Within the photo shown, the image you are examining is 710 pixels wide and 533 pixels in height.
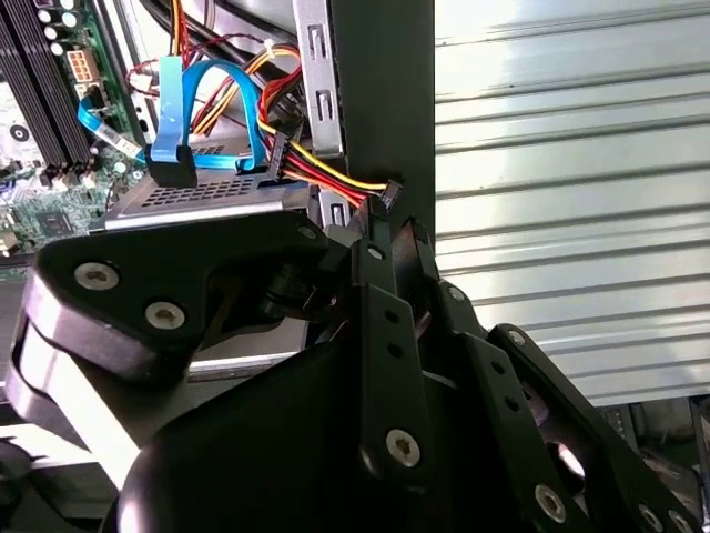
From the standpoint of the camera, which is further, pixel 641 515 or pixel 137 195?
pixel 137 195

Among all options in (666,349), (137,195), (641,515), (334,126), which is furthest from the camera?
(666,349)

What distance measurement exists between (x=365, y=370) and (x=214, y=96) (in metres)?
0.231

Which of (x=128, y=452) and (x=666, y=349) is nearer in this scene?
(x=128, y=452)

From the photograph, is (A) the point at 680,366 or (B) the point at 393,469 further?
(A) the point at 680,366

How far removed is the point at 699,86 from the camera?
337 mm

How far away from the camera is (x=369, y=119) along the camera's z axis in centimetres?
16.9

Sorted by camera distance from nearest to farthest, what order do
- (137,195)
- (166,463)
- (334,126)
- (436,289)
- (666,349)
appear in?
(166,463) < (436,289) < (334,126) < (137,195) < (666,349)

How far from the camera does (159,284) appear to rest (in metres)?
0.075

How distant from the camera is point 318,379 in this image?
0.265 ft

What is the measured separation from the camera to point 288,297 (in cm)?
11.1

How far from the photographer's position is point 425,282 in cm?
13.0

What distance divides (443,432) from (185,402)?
0.046 meters

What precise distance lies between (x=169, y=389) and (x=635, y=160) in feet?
1.357

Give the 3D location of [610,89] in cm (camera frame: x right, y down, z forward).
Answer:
(19.9, -13.5, 33.6)

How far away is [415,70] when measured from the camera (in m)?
0.159

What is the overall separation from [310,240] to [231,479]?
6.4cm

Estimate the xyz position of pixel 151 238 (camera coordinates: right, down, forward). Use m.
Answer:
(-0.039, -0.005, 0.083)

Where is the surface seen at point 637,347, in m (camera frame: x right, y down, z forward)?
(0.311, 0.091, 0.477)

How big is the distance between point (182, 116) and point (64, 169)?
9.32 inches

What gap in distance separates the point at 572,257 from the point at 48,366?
0.432m

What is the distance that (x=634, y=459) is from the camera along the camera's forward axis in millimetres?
91

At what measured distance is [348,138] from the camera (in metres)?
0.172
